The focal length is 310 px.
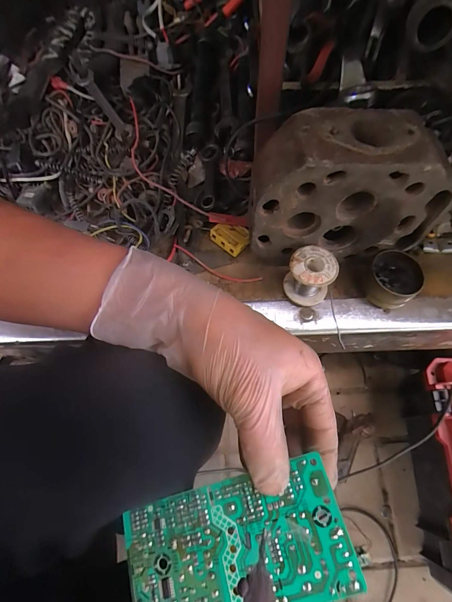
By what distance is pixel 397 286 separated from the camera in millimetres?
384

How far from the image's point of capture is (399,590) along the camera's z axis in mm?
502

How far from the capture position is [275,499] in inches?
6.67

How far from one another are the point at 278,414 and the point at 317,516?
5.9 cm

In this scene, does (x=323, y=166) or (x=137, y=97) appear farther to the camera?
(x=137, y=97)

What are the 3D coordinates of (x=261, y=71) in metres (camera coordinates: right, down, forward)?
(0.041, -0.260, 0.368)

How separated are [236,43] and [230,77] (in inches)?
3.50

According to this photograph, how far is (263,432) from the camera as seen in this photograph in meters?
0.158

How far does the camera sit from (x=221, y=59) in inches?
20.24

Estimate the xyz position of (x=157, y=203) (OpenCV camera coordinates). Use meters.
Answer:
(-0.094, -0.135, 0.446)

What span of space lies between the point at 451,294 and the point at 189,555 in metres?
0.412

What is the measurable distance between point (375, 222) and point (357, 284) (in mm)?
87

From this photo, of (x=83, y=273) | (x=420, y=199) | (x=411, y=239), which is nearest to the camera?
(x=83, y=273)

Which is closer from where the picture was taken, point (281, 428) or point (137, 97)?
point (281, 428)

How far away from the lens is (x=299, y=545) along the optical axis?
6.26 inches

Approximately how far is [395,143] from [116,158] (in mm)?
358

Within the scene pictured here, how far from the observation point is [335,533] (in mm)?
158

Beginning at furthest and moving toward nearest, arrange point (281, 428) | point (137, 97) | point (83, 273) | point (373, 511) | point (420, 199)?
point (373, 511)
point (137, 97)
point (420, 199)
point (83, 273)
point (281, 428)

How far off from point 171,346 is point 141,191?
0.331 m

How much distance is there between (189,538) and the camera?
0.171 meters

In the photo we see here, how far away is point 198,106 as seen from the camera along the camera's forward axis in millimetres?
476

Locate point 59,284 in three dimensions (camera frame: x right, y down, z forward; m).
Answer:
(-0.104, -0.010, 0.200)

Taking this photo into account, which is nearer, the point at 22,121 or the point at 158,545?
the point at 158,545
